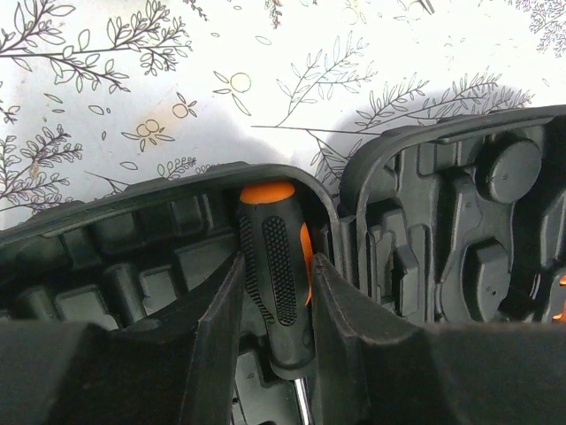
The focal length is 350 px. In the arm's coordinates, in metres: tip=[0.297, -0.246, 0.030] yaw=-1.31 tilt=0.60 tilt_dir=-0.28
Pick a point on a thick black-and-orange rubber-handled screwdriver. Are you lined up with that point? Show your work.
Thick black-and-orange rubber-handled screwdriver: at (274, 232)
Where the gripper would land if lowered vertically: (276, 260)
Error right in the picture: about -0.004 m
Error up in the picture: about 0.019 m
Picture right, in the arm's axes = (cos(yaw), sin(yaw)) = (cos(-1.31), sin(-1.31)) = (0.258, -0.966)
Picture up, in the arm's axes = (-sin(yaw), cos(yaw)) = (0.966, 0.258)
Move = error right * picture right + error up * picture up = -0.004 * (0.258, -0.966) + 0.019 * (0.966, 0.258) = (0.017, 0.009) m
Target = tip + move = (0.297, -0.246) + (0.017, 0.009) = (0.314, -0.237) m
Distance to move = sqrt(0.017^2 + 0.009^2) = 0.019 m
Lined up (within 0.02 m)? 0.019 < 0.02, so yes
